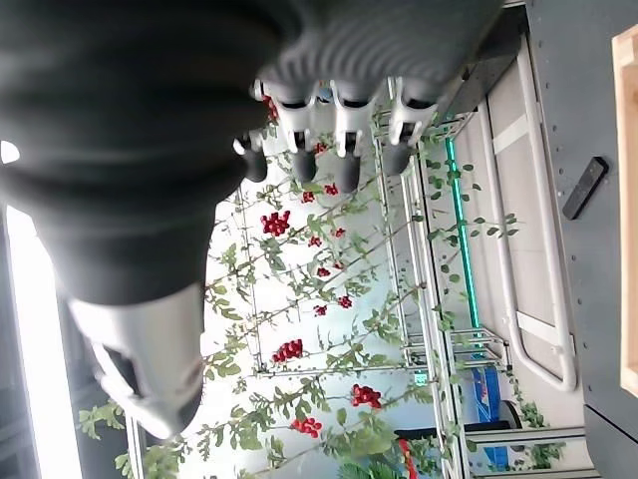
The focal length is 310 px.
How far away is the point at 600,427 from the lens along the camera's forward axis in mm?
498

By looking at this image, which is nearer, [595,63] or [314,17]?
[314,17]

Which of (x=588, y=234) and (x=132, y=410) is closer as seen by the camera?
(x=132, y=410)

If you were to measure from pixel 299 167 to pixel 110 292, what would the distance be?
112mm

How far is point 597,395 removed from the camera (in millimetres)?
498

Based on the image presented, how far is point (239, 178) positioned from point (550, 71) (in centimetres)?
65.3

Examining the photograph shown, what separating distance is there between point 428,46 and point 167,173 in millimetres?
70

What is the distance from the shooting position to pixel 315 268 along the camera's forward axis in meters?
1.027

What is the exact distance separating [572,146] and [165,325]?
0.621m

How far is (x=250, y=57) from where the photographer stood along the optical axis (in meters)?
0.064

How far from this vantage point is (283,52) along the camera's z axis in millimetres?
76

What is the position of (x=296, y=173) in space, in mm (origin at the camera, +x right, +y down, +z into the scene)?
(-4, -46, 176)

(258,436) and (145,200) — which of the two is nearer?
(145,200)

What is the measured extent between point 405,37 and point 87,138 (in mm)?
73

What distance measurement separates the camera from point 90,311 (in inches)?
3.80

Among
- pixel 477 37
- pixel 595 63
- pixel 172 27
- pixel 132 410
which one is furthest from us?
pixel 595 63

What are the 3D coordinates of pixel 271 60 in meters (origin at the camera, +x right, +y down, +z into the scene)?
(-0.007, -0.043, 0.069)

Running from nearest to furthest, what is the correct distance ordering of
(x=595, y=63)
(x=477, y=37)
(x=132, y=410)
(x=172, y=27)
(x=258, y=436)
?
1. (x=172, y=27)
2. (x=477, y=37)
3. (x=132, y=410)
4. (x=595, y=63)
5. (x=258, y=436)

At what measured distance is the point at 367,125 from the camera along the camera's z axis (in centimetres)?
15.3

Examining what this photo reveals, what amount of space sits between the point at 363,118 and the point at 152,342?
0.127 metres

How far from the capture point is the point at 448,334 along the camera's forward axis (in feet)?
2.663

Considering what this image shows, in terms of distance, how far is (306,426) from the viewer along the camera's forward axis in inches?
36.37

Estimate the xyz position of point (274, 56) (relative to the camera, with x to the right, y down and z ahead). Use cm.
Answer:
(-0.6, -4.4, 6.9)
